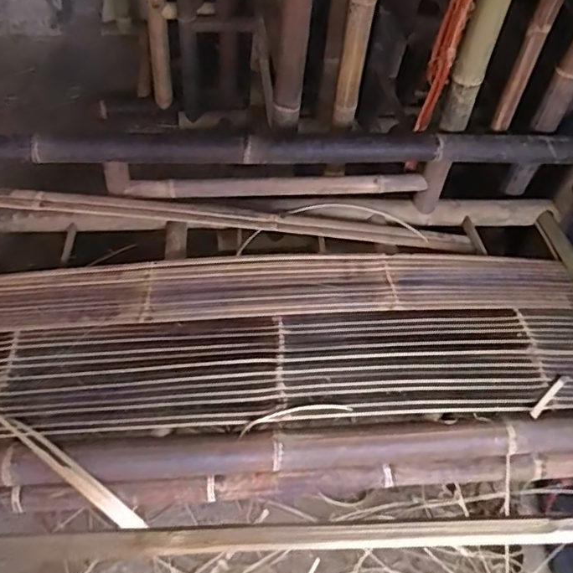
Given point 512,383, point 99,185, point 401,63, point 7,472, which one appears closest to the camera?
point 7,472

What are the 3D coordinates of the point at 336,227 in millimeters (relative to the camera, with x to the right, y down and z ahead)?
(126, -159, 1437)

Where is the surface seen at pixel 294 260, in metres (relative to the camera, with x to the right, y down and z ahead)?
(0.018, -0.070, 1.350)

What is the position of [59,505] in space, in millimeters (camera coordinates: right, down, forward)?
(-460, 426, 1235)

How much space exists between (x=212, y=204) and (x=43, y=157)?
1.353ft

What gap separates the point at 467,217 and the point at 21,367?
1110 millimetres

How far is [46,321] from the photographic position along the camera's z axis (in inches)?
49.05

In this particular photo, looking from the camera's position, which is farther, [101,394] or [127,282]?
[127,282]

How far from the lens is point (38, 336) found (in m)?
1.226

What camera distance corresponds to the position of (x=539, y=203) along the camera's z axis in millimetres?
1524

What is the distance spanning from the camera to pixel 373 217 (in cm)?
147.1

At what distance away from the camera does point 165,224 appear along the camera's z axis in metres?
1.422

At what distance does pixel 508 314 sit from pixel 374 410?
412 millimetres

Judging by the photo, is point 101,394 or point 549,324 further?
point 549,324

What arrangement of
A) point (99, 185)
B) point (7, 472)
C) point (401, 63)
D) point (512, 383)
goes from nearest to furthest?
point (7, 472), point (512, 383), point (99, 185), point (401, 63)

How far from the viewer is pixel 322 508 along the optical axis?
137.5 cm

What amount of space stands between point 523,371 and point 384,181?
0.536 m

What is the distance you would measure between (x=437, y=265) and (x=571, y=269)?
337 mm

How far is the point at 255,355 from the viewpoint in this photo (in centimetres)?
121.4

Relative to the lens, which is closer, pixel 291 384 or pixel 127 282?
pixel 291 384

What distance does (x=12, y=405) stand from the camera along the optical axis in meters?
1.129

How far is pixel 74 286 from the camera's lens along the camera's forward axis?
1.299 m

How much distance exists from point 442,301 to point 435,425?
0.291 m
